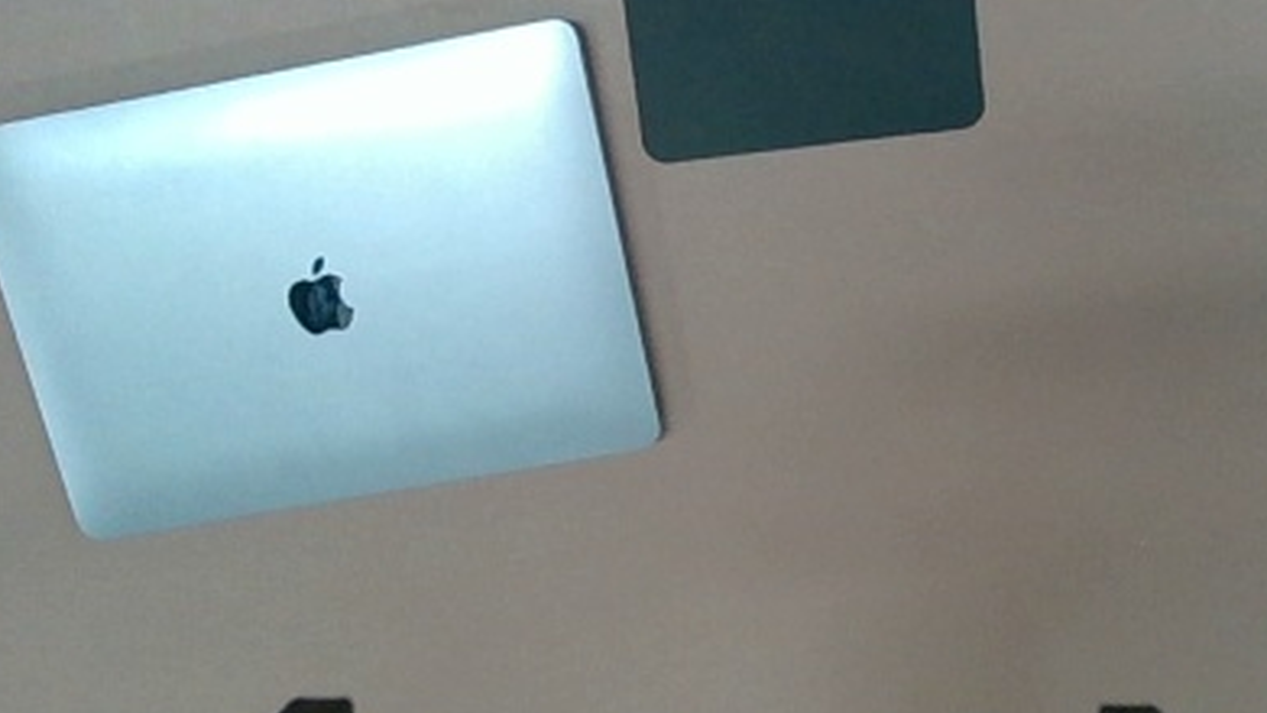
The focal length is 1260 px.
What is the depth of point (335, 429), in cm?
62.9
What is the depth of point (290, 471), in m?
0.633
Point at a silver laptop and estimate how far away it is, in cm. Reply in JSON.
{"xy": [315, 283], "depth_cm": 61.2}
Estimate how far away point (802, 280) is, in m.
0.620
